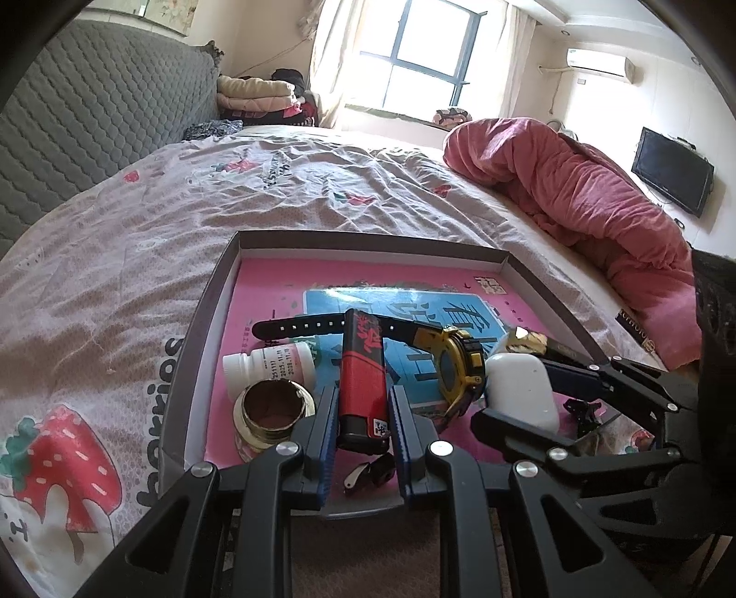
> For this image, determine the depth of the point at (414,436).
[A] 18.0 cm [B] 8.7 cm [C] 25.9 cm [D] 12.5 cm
B
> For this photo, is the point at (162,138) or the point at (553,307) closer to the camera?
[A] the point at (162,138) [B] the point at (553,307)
B
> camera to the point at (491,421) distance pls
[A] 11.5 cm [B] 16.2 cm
A
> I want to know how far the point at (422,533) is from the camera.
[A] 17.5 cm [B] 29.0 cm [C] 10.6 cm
C
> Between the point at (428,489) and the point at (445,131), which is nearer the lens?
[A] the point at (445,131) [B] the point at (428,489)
B
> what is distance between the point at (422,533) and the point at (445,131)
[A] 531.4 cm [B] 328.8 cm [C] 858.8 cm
B
